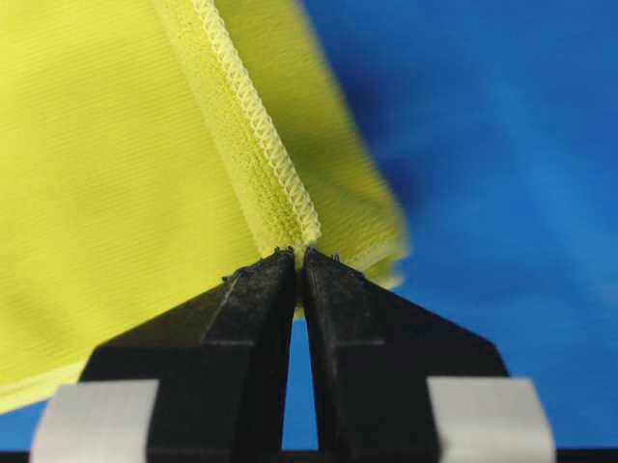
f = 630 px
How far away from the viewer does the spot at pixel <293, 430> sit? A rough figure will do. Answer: 231 millimetres
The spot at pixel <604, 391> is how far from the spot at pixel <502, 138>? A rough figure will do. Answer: 101 millimetres
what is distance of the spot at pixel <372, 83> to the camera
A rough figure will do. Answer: 236 millimetres
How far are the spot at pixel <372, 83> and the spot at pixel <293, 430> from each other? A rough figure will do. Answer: 132 millimetres
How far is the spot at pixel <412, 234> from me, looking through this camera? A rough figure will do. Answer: 232 millimetres
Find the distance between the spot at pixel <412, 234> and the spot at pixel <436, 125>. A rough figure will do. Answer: 42 millimetres
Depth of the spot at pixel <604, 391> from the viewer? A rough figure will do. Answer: 231 millimetres
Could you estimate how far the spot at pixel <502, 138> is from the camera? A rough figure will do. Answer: 237 millimetres
